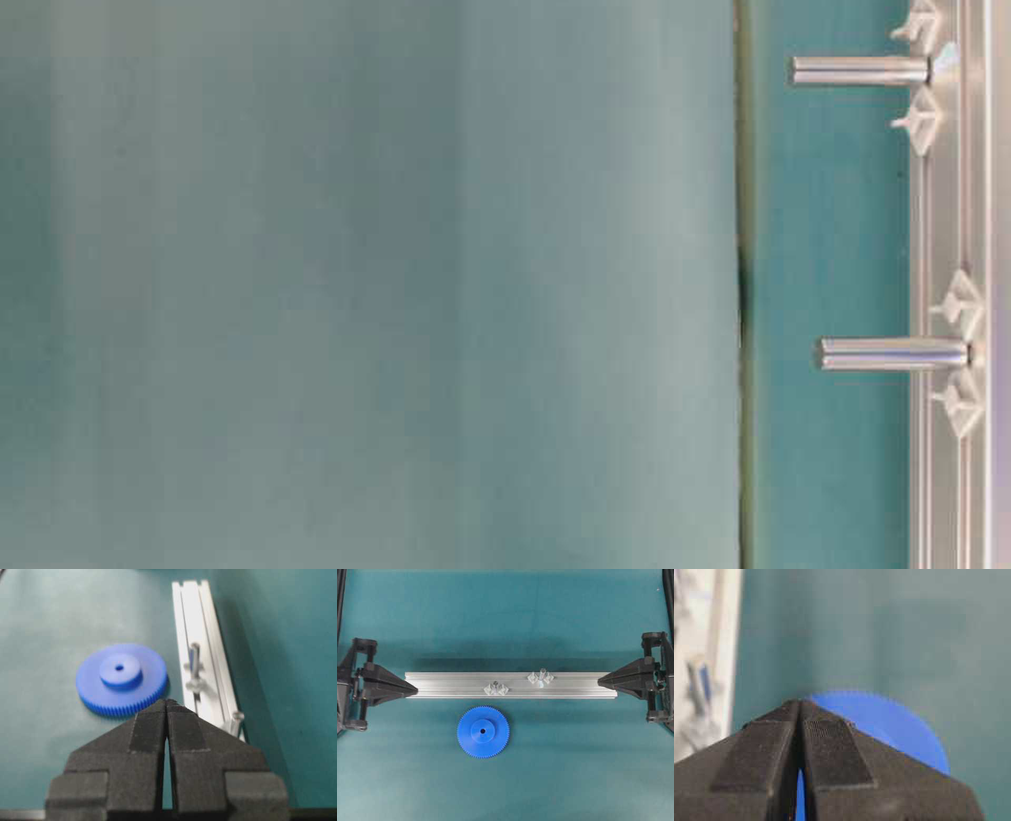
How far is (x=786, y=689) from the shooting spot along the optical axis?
1.444 feet

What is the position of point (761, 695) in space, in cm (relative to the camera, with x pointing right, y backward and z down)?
(-5.8, -43.5, 0.0)

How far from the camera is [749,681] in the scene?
44.1 centimetres

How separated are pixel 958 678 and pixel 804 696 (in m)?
0.118

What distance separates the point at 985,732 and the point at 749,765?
0.344 meters

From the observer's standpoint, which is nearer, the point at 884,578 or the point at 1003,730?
the point at 1003,730

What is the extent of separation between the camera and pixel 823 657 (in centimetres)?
46.2

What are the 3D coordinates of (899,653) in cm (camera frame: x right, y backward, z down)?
(4.4, -47.2, -3.2)

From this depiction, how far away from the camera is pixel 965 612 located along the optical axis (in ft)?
1.670

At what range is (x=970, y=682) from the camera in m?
0.461

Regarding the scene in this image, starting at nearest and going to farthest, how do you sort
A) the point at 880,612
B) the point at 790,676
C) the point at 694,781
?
the point at 694,781
the point at 790,676
the point at 880,612

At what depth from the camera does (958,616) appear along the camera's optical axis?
0.505m

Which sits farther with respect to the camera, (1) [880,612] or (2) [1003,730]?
(1) [880,612]

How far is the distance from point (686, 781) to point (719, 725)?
0.938 feet

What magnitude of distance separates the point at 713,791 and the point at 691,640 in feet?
1.160

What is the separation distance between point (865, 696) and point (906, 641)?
76mm

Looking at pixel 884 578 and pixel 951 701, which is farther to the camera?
pixel 884 578

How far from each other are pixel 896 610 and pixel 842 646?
2.46 inches

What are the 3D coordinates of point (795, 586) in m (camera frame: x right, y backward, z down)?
(-0.039, -0.508, -0.091)

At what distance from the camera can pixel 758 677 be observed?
1.457 feet

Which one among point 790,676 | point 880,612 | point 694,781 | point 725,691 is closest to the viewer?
point 694,781

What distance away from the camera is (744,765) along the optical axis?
0.110 meters

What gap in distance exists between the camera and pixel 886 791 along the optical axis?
0.097m
